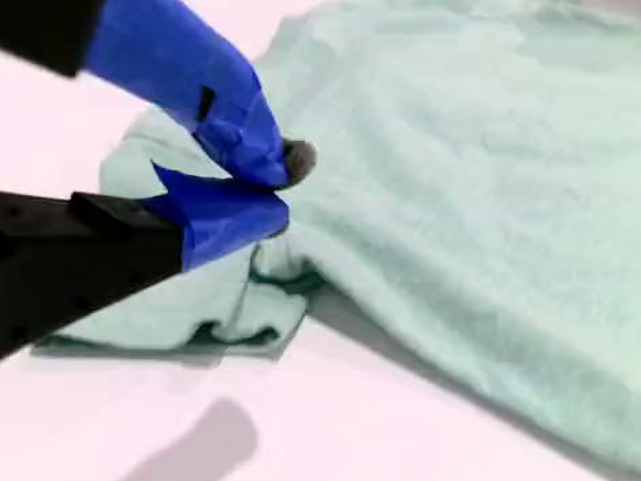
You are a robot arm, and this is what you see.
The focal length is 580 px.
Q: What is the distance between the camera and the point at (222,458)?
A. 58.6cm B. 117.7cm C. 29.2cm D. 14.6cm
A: D.
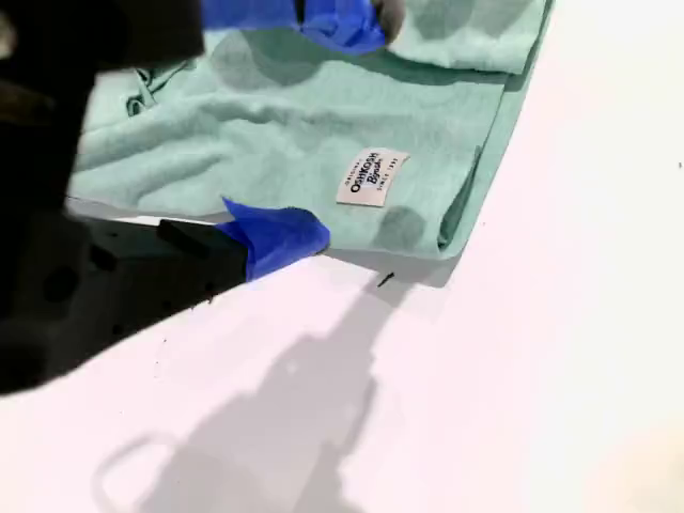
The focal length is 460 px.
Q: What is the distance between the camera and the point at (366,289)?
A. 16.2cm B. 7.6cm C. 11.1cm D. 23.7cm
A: A.
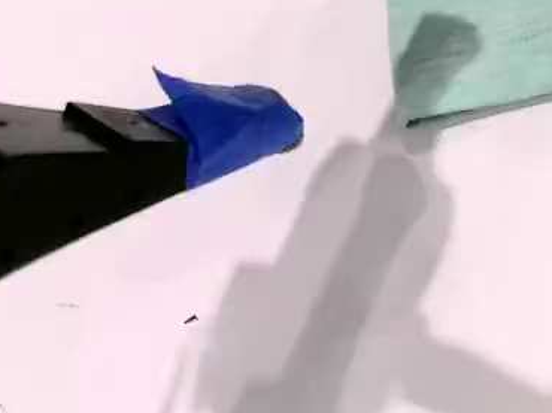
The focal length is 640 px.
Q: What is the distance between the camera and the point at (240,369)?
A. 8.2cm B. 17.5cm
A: B.
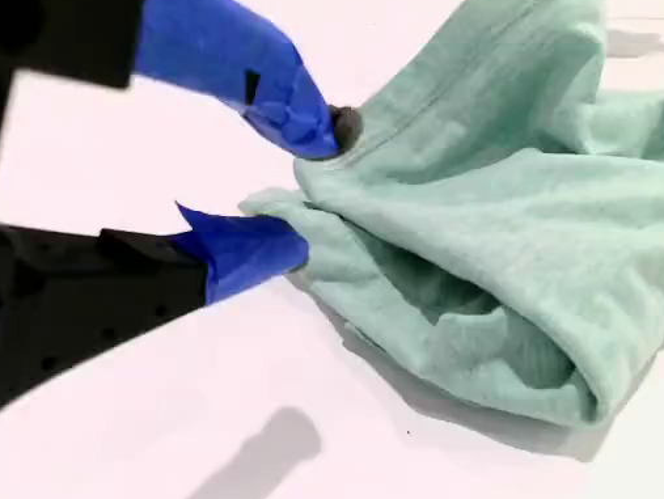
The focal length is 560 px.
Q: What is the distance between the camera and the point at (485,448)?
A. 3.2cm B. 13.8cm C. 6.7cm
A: B.
